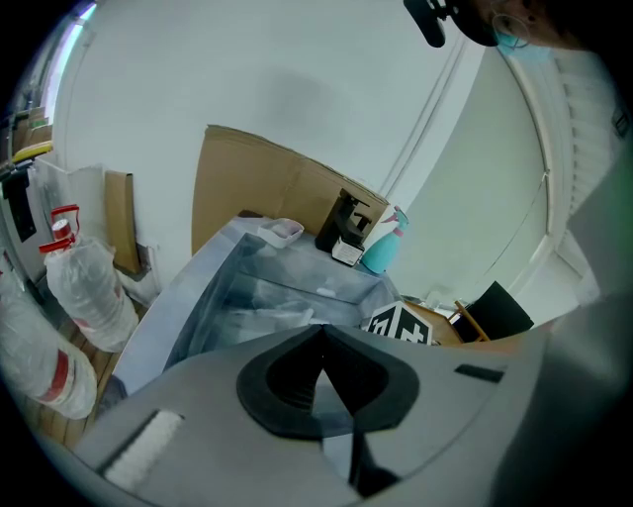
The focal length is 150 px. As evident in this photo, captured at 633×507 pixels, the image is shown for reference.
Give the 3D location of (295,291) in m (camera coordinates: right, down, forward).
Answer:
(-0.066, 0.114, 0.426)

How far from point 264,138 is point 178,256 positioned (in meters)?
0.601

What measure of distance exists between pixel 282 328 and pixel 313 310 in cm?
10.3

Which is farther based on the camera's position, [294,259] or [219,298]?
[294,259]

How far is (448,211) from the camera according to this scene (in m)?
0.667

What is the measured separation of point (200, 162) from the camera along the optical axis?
0.347 meters

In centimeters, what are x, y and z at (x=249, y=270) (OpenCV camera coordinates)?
(-18.6, 5.0, 38.5)

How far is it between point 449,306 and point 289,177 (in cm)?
187.2

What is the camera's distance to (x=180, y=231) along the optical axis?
0.461 m

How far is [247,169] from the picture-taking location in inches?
14.76

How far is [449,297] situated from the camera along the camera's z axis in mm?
1167

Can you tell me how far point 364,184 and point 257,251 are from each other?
14.92 inches

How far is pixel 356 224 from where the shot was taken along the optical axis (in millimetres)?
390

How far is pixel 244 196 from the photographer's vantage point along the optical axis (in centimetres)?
41.2

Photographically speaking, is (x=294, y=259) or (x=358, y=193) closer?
(x=294, y=259)

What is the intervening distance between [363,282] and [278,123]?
525mm

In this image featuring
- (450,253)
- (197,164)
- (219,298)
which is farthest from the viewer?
(450,253)

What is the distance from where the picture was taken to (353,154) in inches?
15.51

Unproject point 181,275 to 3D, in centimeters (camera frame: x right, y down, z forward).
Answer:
(-19.2, 3.3, 16.6)

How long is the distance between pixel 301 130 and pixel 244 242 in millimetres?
342

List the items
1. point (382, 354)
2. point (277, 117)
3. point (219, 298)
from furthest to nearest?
point (277, 117), point (219, 298), point (382, 354)

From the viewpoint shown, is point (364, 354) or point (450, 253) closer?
point (364, 354)

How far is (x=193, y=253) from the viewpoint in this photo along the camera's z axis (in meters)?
0.505
